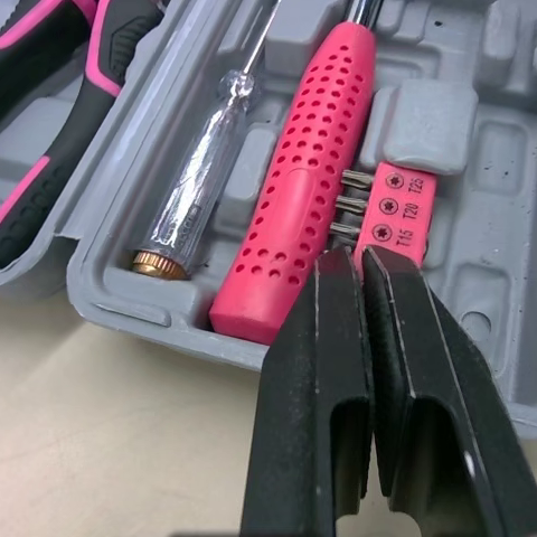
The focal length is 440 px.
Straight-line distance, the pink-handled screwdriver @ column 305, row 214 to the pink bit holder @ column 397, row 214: 2.2 cm.
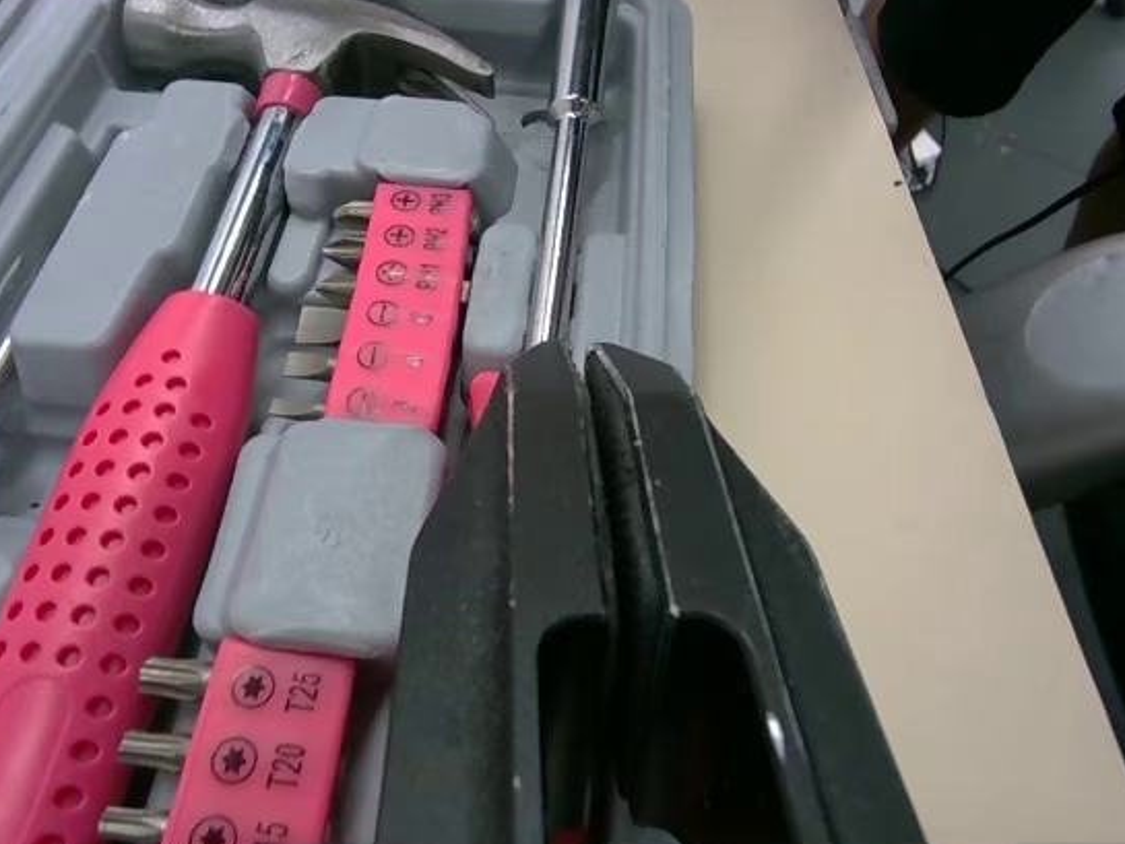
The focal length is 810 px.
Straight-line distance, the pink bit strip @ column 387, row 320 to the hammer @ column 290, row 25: 7.9 cm.
